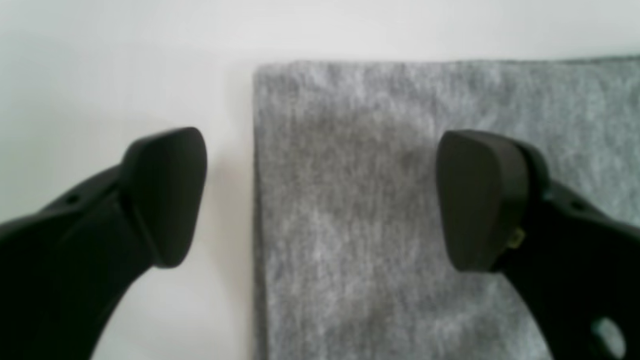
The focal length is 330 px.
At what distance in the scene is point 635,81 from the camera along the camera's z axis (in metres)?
0.148

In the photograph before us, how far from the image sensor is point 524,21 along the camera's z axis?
0.508ft

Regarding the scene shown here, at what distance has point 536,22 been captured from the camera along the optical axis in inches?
6.12

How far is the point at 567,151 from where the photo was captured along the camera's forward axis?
147 mm

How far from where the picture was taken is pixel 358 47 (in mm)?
143

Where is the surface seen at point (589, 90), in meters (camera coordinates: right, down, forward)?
(0.126, -0.042, 0.148)

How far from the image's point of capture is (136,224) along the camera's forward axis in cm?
7.4

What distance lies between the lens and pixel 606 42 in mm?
152

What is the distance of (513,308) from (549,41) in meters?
0.126

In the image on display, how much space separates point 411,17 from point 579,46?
0.084 metres

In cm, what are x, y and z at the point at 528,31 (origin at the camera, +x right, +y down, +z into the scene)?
(10.1, -7.2, 15.5)

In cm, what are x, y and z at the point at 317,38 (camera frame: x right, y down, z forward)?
(-0.1, -6.2, 14.3)

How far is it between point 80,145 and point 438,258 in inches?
5.98

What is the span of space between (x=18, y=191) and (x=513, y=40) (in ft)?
0.728

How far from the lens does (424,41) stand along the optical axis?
0.146 meters

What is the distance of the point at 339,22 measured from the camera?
144mm

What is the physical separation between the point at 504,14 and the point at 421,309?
5.59 inches
